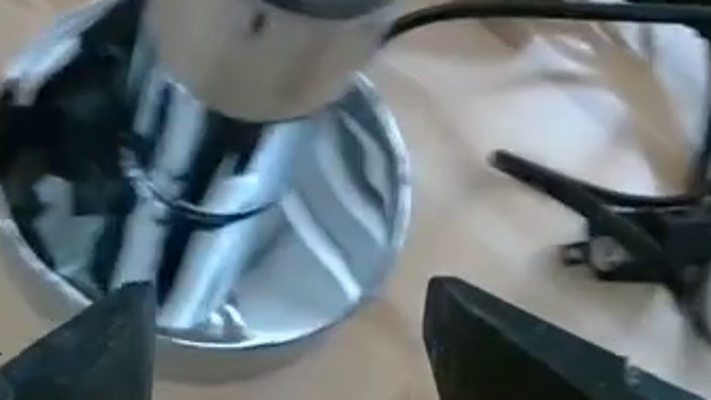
distance the spot at pixel (x=486, y=60) and the spot at pixel (x=635, y=162)
A: 1.9 cm B: 5.8 cm C: 3.3 cm
B

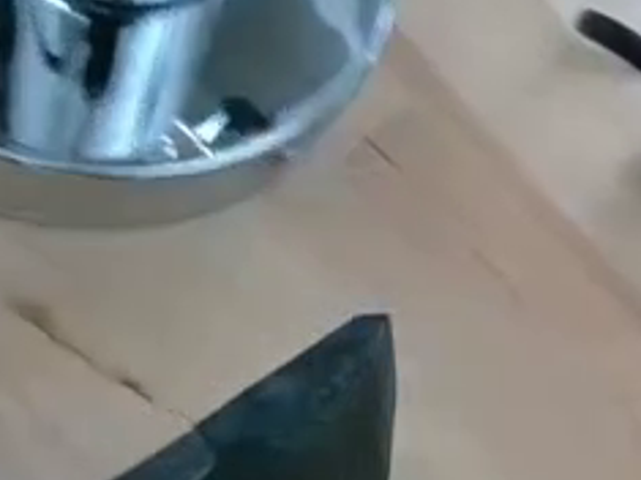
distance the spot at pixel (x=6, y=126) and the spot at pixel (x=380, y=170)
A: 3.5 cm B: 6.3 cm
B

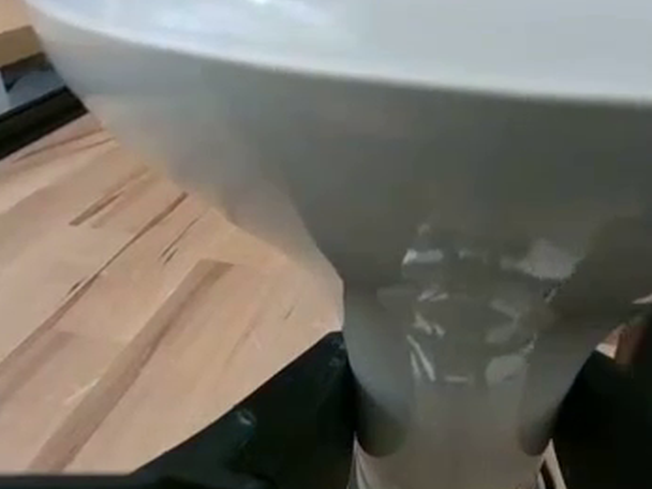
distance the spot at pixel (x=231, y=193) and the spot at pixel (x=525, y=484)
A: 6.5 cm B: 20.2 cm C: 11.5 cm
A

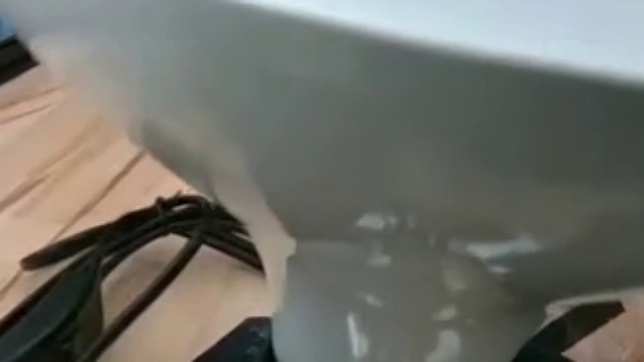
distance the spot at pixel (x=245, y=167) and the spot at pixel (x=643, y=234)
A: 3.4 cm B: 2.0 cm
A

